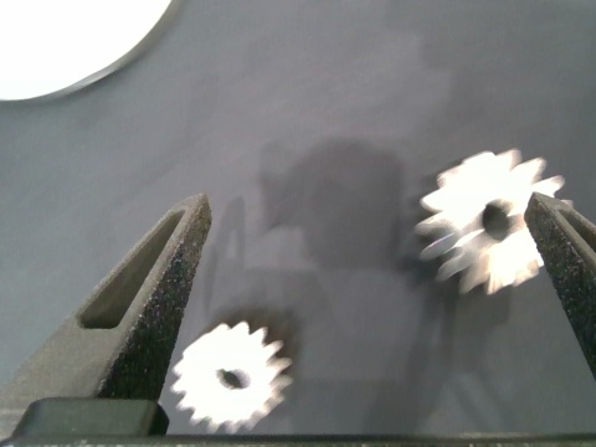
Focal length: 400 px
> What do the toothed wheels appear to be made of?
Shiny metal
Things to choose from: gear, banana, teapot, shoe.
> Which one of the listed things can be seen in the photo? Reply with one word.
Gear
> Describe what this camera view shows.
Two light-coloured, metallic-looking gears lie apart on a dark grey surface, each with a hole in its centre. Dark gripper fingers reach in from the left and right sides, and the right one covers a bit of one gear. Part of a bright white object with a curved edge is visible in the top left corner.
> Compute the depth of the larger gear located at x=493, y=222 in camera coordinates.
The camera is 5.5 in from the larger gear located at x=493, y=222.
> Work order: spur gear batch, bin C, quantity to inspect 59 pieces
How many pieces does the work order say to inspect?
The work order says to inspect 59 pieces.
